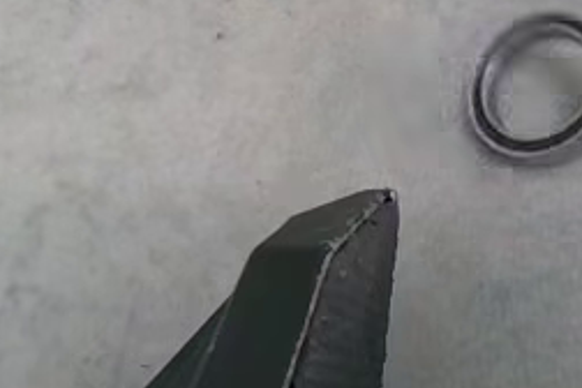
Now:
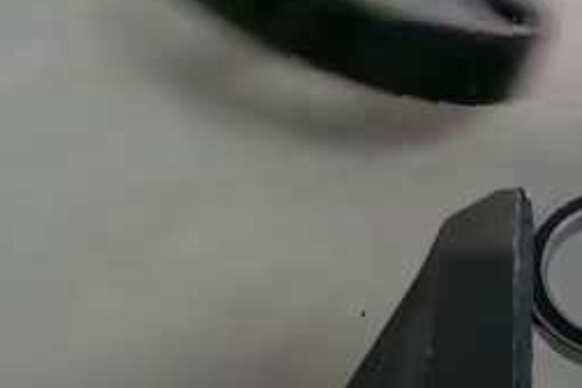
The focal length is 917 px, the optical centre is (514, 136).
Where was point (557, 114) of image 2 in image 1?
out of view
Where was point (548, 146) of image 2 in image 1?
out of view
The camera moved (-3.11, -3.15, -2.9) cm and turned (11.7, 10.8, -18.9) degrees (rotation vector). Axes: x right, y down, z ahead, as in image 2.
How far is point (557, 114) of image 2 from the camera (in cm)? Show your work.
Same point in image 1: out of view, so can't triangulate
Depth by eye ≈ 22.3 cm
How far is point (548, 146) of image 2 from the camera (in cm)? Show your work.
Same point in image 1: out of view, so can't triangulate
Depth by eye ≈ 21.3 cm
